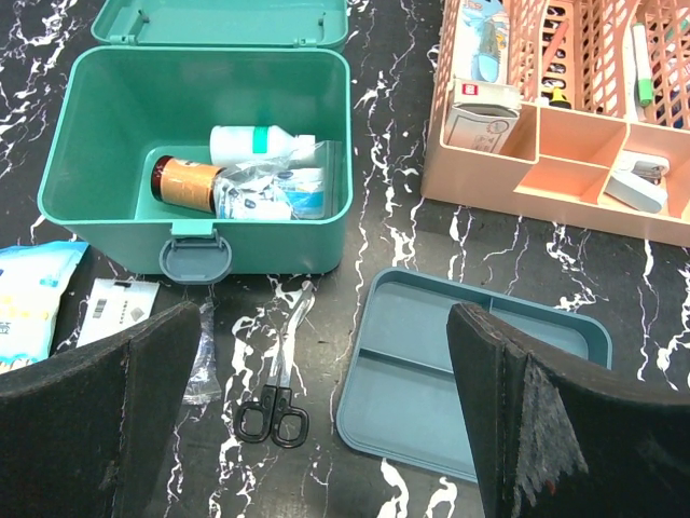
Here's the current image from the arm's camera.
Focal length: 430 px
> What advance is still needed to bring the fingertips level with the brown bottle located at (184, 181), in cm?
21.9
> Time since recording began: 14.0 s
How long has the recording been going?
14.0 seconds
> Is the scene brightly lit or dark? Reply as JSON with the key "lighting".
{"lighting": "brightly lit"}
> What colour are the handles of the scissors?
The scissors have black handles.
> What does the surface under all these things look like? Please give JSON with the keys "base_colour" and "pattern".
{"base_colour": "black", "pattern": "white marble-like veins"}
